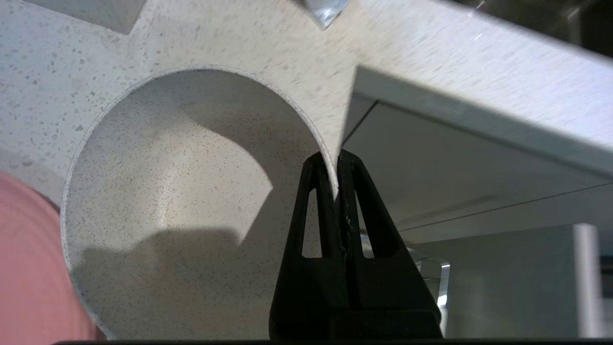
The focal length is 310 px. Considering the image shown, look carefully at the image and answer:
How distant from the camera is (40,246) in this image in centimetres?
17.0

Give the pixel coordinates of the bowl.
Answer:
(181, 201)

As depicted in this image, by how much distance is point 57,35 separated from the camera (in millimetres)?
214

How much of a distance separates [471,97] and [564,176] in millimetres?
190

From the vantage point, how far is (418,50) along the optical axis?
10.38 inches

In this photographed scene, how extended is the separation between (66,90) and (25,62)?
0.110 feet

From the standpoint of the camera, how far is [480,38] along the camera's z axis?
0.915 ft

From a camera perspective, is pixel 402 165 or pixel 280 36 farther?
pixel 402 165

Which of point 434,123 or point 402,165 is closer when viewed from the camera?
point 434,123

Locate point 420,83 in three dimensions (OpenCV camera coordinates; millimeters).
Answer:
(94, -77, 257)

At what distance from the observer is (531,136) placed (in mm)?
290

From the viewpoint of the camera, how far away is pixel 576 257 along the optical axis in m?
0.31

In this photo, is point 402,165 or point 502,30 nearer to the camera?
point 502,30

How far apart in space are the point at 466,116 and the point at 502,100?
1.20 inches

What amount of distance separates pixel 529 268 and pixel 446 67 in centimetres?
26.7

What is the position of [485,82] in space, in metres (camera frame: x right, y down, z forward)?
(0.155, -0.082, 0.268)

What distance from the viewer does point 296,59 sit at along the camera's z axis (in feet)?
0.79

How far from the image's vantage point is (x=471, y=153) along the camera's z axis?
353mm
